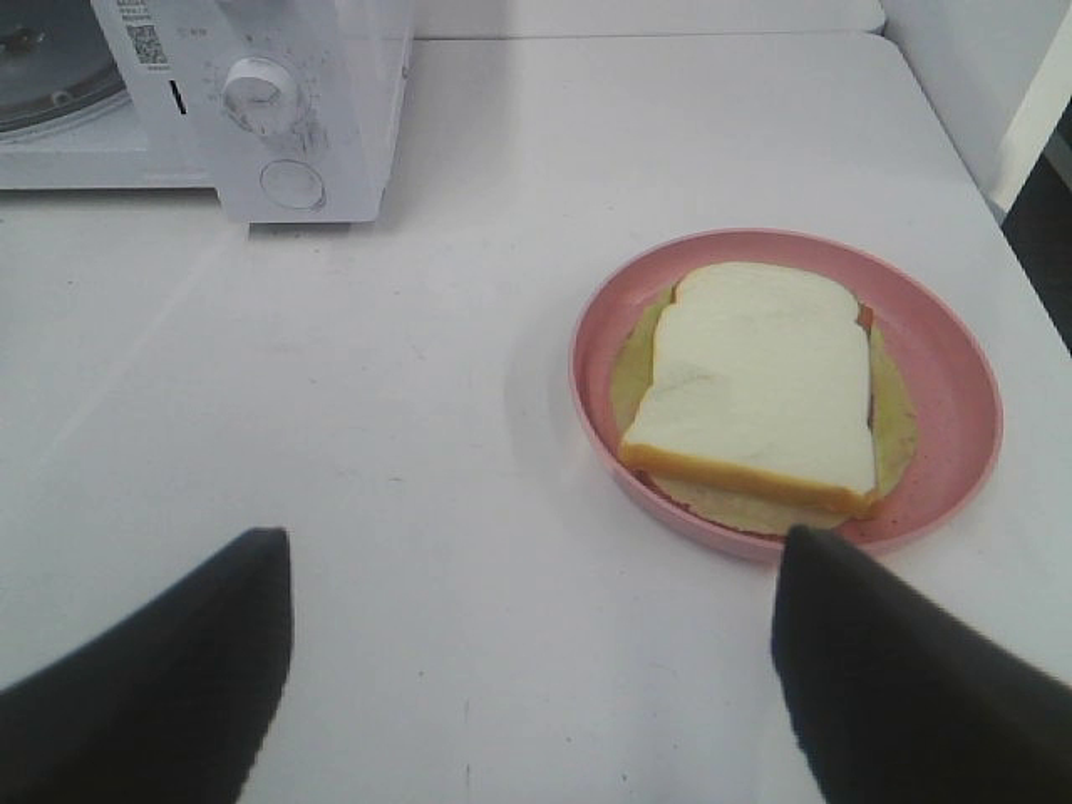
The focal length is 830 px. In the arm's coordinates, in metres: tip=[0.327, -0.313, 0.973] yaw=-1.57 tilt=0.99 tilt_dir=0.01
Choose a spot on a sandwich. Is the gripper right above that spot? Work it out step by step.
Sandwich: at (761, 381)
Going straight down, the gripper lands: below the picture
Offset right in the picture ≈ 0.107 m
Offset up in the picture ≈ 0.179 m
Picture right, in the arm's axes = (cos(yaw), sin(yaw)) = (cos(-1.57), sin(-1.57)) = (0.001, -1.000)
Picture up, in the arm's axes = (-sin(yaw), cos(yaw)) = (1.000, 0.001)
Move = offset right × picture right + offset up × picture up = 0.107 × (0.001, -1.000) + 0.179 × (1.000, 0.001) = (0.179, -0.107) m
Target = tip + move = (0.327, -0.313) + (0.179, -0.107) = (0.506, -0.420) m
Length of the move = √(0.179² + (-0.107)²) = 0.209 m
Lined up (within 0.02 m)? 0.209 ≥ 0.02, so no
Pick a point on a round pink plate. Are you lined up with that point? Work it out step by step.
Round pink plate: at (957, 360)
Going straight down, the gripper lands: below the picture
Offset right in the picture ≈ 0.220 m
Offset up in the picture ≈ 0.212 m
Picture right, in the arm's axes = (cos(yaw), sin(yaw)) = (cos(-1.57), sin(-1.57)) = (0.001, -1.000)
Picture up, in the arm's axes = (-sin(yaw), cos(yaw)) = (1.000, 0.001)
Move = offset right × picture right + offset up × picture up = 0.220 × (0.001, -1.000) + 0.212 × (1.000, 0.001) = (0.212, -0.220) m
Target = tip + move = (0.327, -0.313) + (0.212, -0.220) = (0.539, -0.533) m
Length of the move = √(0.212² + (-0.220)²) = 0.306 m
Lined up (within 0.02 m)? 0.306 ≥ 0.02, so no
